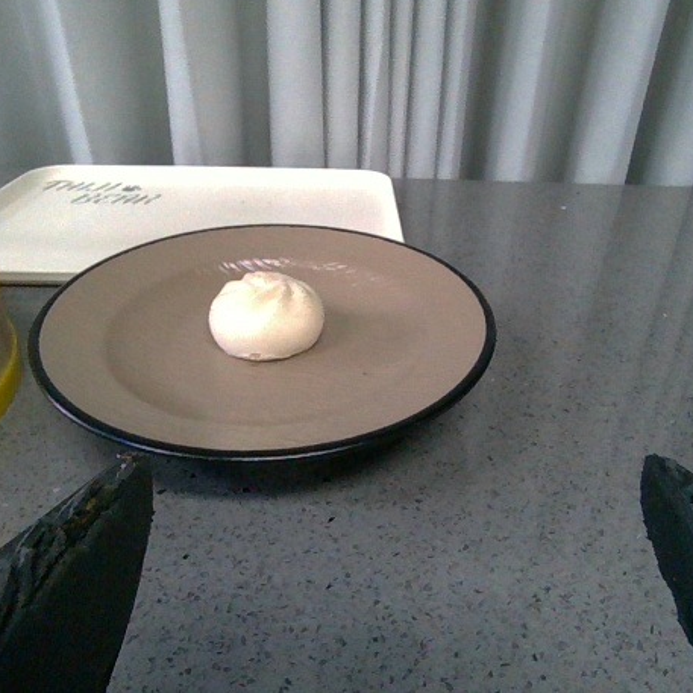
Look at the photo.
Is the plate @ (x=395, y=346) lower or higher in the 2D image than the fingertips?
higher

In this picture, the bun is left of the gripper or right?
left

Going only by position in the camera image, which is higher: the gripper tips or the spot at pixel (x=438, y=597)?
the gripper tips

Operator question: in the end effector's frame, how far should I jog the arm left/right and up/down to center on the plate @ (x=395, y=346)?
right by 2.3 cm, then down by 9.3 cm

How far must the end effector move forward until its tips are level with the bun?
18.3 cm

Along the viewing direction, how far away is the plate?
31.5 cm

